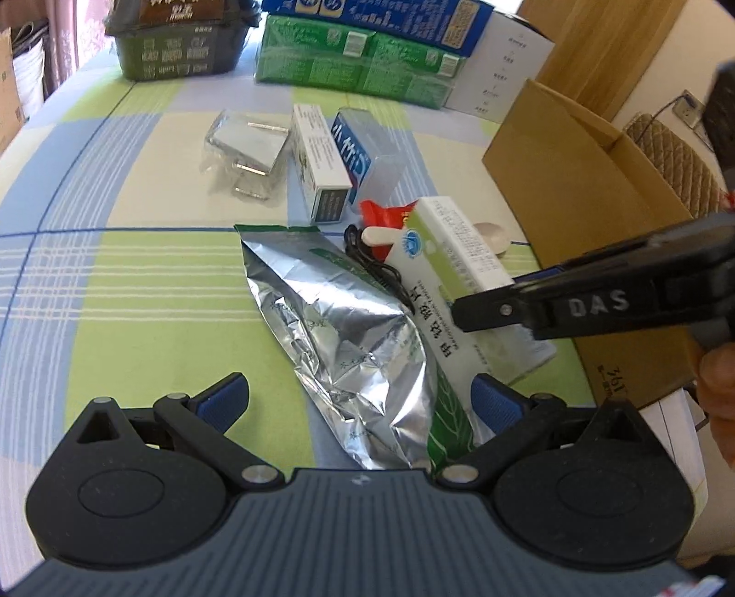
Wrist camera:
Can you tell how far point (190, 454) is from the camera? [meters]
approx. 0.068 m
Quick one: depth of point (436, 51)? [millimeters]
approx. 359 mm
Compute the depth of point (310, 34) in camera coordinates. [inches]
approx. 12.2 in
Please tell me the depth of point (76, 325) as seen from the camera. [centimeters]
approx. 15.8 cm
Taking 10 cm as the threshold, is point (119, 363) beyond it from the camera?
yes
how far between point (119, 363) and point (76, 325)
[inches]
approx. 1.7 in
